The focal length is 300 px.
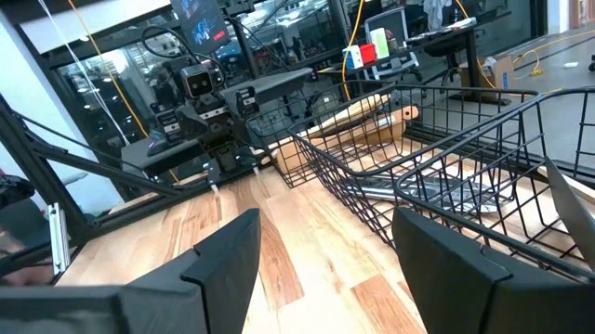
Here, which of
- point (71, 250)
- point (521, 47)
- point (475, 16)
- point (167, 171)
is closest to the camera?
point (71, 250)

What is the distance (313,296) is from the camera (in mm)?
322

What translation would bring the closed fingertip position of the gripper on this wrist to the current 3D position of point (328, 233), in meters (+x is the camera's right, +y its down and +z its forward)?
(0.025, 0.073, 0.307)

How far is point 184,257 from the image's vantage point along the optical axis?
6.9 cm

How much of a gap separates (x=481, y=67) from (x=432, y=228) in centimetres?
368.2

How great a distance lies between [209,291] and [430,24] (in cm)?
435.8

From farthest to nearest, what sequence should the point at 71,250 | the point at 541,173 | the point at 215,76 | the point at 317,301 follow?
the point at 71,250 → the point at 215,76 → the point at 541,173 → the point at 317,301

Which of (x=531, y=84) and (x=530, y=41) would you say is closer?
(x=531, y=84)

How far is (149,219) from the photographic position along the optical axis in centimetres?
68.1

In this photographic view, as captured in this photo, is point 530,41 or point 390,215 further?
point 530,41

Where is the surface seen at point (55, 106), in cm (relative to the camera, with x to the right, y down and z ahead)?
(-246.2, -60.5, 295.2)

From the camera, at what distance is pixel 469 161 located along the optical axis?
18.17 inches

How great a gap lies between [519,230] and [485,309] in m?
0.315

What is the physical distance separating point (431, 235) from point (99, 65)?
4.030 meters

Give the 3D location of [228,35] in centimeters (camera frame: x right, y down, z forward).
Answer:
(-28.2, -49.7, 112.9)

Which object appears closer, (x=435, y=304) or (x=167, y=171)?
(x=435, y=304)

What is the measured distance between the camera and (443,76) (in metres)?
3.706

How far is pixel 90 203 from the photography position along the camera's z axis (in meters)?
3.016

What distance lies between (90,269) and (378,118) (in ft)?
2.027

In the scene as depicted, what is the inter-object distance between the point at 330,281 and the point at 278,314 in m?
0.066

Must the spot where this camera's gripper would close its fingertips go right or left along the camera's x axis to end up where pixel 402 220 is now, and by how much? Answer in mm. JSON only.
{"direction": "right", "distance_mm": 22}

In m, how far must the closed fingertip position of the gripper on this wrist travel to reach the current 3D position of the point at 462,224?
0.109

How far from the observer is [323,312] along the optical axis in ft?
0.984

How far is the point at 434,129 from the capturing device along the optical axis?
1.853ft

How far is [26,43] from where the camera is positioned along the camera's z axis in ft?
9.625

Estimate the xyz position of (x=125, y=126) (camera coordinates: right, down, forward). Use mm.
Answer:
(-2066, -469, 3464)

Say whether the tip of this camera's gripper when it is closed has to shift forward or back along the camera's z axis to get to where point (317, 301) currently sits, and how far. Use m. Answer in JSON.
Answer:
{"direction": "forward", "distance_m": 0.205}
